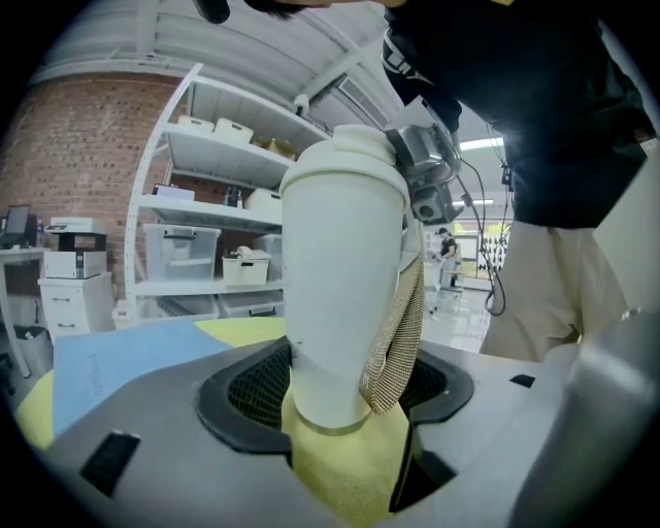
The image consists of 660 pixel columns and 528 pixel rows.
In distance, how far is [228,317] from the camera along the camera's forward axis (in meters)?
0.757

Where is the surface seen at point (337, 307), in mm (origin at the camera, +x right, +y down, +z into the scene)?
(1, 25, 84)

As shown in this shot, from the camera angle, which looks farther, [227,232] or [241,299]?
[227,232]

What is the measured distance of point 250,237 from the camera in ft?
4.488

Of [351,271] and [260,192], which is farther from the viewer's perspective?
[260,192]

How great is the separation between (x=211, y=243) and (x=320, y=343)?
3.131ft

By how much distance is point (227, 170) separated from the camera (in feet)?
3.362

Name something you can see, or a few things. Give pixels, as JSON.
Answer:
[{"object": "woven beige strap", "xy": [398, 341]}]

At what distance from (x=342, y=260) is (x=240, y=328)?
26.8 centimetres

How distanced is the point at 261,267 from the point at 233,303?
29.7 centimetres

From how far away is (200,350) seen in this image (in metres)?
0.145

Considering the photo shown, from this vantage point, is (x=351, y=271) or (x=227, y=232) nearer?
(x=351, y=271)

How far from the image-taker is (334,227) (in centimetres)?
8.0

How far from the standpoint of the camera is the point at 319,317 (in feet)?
0.285

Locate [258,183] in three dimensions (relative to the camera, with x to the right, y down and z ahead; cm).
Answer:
(-73.3, -75.8, 131.0)

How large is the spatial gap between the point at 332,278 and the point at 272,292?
1139 mm

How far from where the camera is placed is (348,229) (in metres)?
0.079

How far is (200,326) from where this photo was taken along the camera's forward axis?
0.213 m
